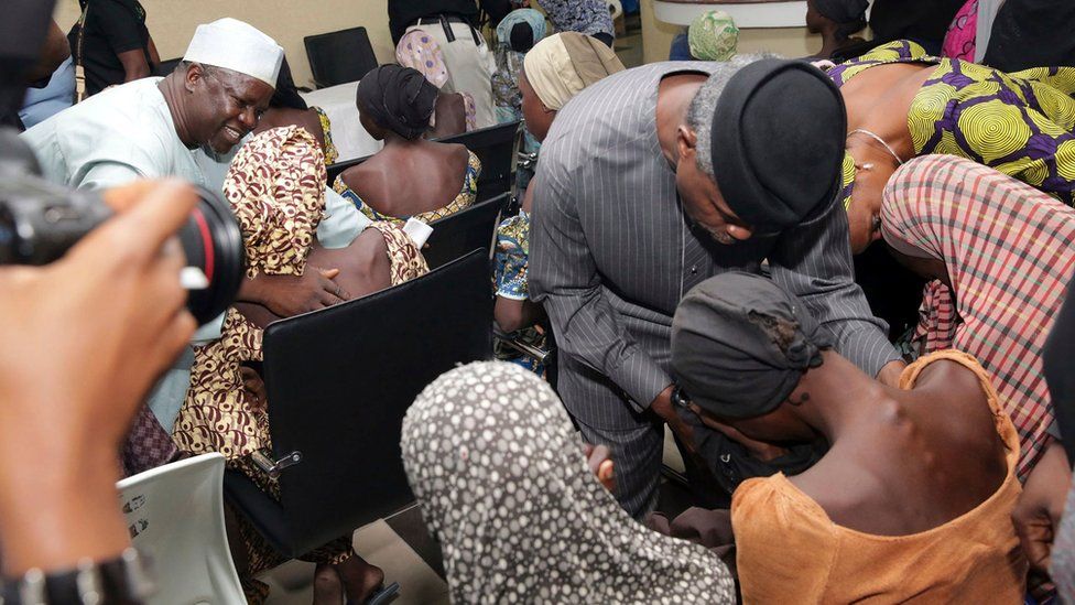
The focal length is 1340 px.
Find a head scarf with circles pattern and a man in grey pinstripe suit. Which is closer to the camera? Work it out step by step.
Head scarf with circles pattern: at (534, 500), depth ≈ 138.2 cm
Man in grey pinstripe suit: at (681, 229), depth ≈ 197.8 cm
Comparison: 138.2 < 197.8
Closer to the camera: head scarf with circles pattern
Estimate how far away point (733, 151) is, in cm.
169.0
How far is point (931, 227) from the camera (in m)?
1.951
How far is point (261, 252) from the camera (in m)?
1.945
